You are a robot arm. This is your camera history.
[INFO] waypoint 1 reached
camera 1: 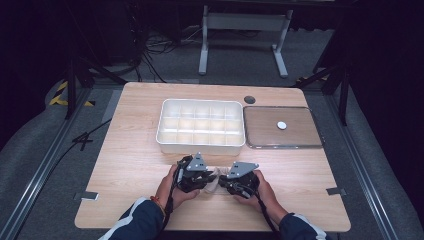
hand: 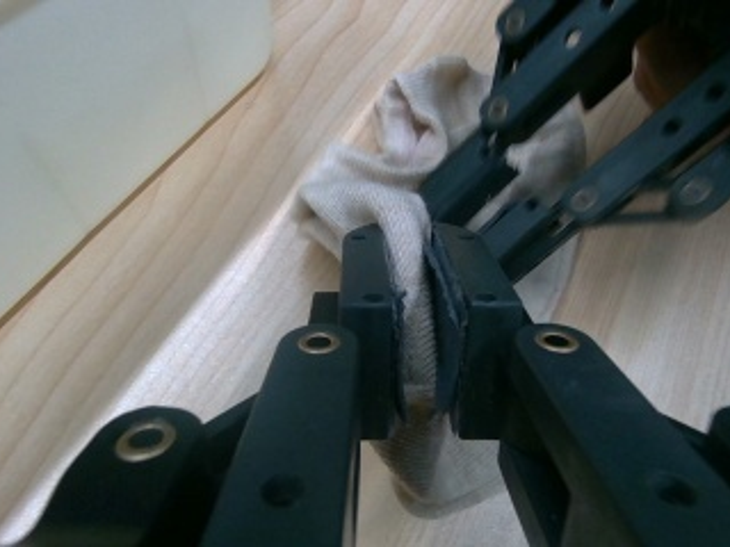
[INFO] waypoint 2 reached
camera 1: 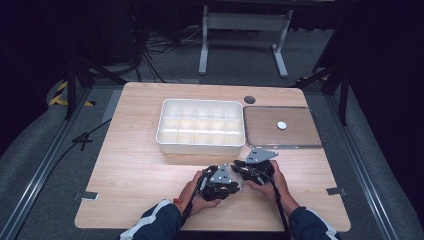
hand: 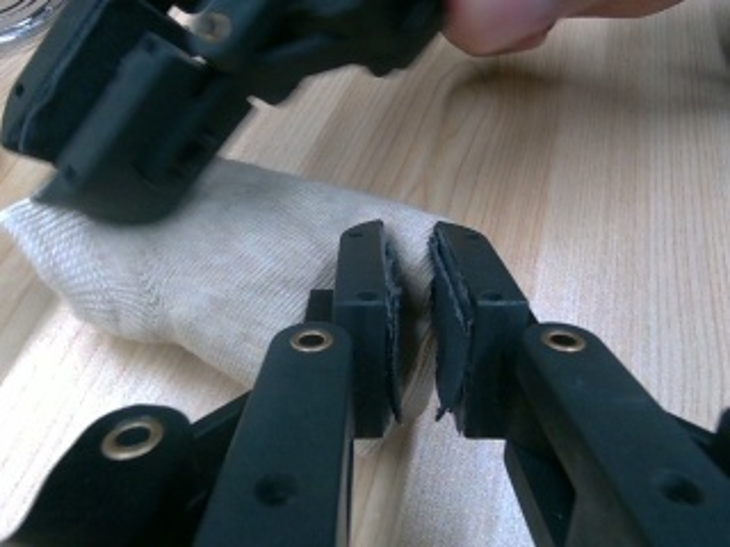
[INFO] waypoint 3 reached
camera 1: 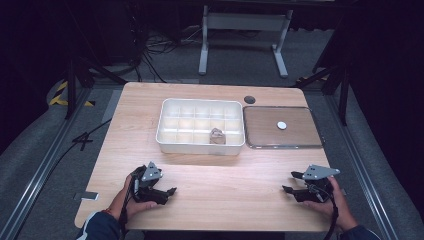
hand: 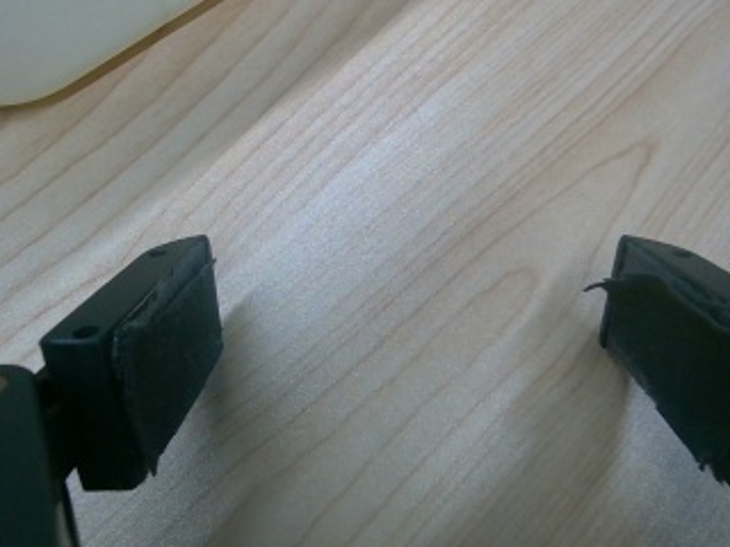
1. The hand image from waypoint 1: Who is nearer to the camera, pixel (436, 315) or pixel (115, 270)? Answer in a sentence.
Pixel (436, 315) is the nearer one.
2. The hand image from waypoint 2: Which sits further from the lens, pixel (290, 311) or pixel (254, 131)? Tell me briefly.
Pixel (254, 131), I'd say.
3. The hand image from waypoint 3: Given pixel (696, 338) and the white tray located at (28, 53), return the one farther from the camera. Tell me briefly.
The white tray located at (28, 53), I'd say.
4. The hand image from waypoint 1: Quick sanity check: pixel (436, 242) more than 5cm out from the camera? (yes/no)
yes
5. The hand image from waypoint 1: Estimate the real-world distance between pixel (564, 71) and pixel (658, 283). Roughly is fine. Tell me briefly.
Estimated: 8cm.
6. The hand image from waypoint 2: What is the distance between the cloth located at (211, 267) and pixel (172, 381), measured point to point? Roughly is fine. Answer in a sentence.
The distance is about 4cm.
